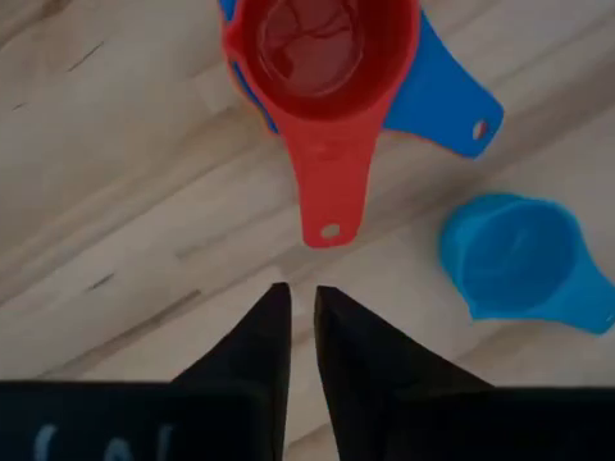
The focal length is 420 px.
**Question:** How far into the scene is the red measuring cup seen at <326, 51>, counting from the camera in m? Round it.
**Answer:** I'd estimate 0.21 m.

**Question:** How far into the scene is the point at <22, 161>, counting from the camera in m? Round it.
**Answer:** I'd estimate 0.22 m.

**Question:** How far into the scene is the point at <355, 428>, counting from the camera in m? Round it.
**Answer:** I'd estimate 0.07 m.

**Question:** How far into the scene is the point at <337, 339>, counting from the camera in m? Round it.
**Answer:** I'd estimate 0.08 m.

**Question:** How far into the scene is the point at <16, 80>, counting from the camera in m? Round it.
**Answer:** I'd estimate 0.21 m.

**Question:** How far into the scene is the point at <16, 334>, counting from the camera in m? Round it.
**Answer:** I'd estimate 0.26 m.

**Question:** Estimate the camera's range to the point at <260, 231>. (in m) Round it.
**Answer:** 0.26 m, roughly.

**Question:** Check whether the distance from the camera to the point at <304, 254> is below 0.2 m. Write 1 for yes and 0 for no.
**Answer:** 0

